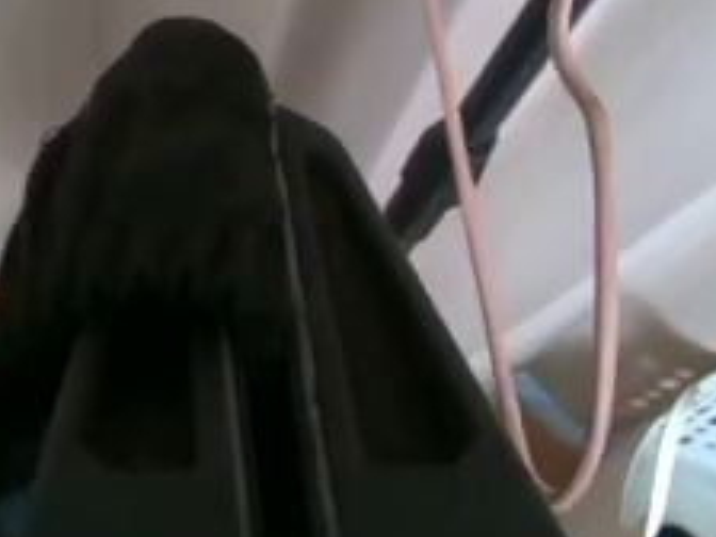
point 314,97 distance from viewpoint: 87.7 centimeters
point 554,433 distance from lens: 137.5 centimeters
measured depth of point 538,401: 137.4 centimeters
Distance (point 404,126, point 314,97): 10.5 centimeters
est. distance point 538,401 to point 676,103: 65.7 centimeters
